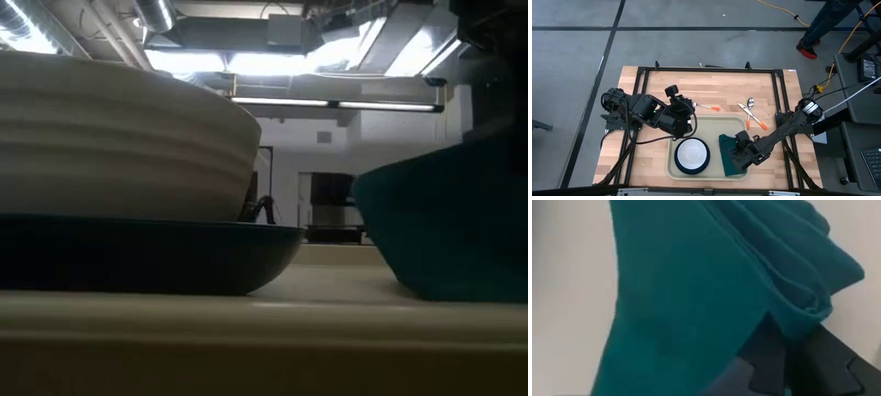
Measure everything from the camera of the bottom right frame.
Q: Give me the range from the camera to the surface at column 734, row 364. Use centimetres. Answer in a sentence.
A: The range from the camera to the surface at column 734, row 364 is 7.1 cm.
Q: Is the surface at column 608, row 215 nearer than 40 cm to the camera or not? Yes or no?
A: Yes
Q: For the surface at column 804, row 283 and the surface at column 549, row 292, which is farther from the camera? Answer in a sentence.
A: Measured from the camera, the farther of the surface at column 804, row 283 and the surface at column 549, row 292 is the surface at column 549, row 292.
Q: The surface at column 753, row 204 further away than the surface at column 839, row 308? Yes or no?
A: No
